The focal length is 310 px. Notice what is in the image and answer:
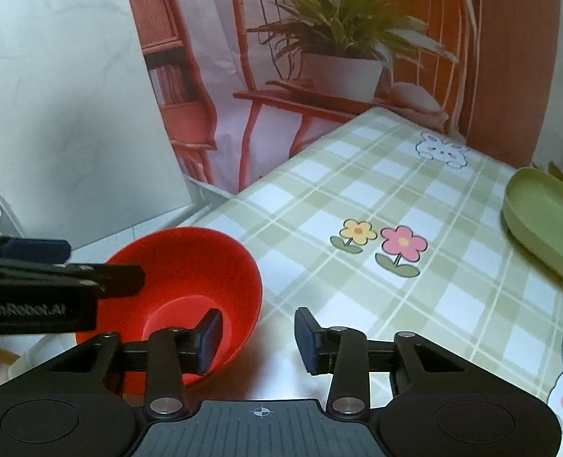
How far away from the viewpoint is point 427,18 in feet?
1.043

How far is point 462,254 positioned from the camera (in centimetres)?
24.0

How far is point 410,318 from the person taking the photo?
0.666 ft

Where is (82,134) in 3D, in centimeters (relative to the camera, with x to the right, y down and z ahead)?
(-63.5, -31.6, 82.4)

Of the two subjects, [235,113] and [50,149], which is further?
[50,149]

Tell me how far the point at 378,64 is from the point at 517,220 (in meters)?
0.326

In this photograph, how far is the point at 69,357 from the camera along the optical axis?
66 millimetres

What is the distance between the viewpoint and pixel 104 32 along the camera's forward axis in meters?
0.667

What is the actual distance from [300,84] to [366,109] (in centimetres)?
13.2

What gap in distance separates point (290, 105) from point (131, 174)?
672mm

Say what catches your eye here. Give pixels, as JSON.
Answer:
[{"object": "green dish", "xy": [555, 229]}]

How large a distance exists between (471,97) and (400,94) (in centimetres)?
12.0

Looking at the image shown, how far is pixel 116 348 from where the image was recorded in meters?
0.074

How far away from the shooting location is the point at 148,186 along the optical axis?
1.044m

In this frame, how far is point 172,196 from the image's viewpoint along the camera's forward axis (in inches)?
43.84

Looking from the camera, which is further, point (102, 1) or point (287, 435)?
point (102, 1)

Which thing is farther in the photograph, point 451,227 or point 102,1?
point 102,1

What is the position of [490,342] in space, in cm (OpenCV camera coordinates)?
(15.6, 8.1, 17.9)
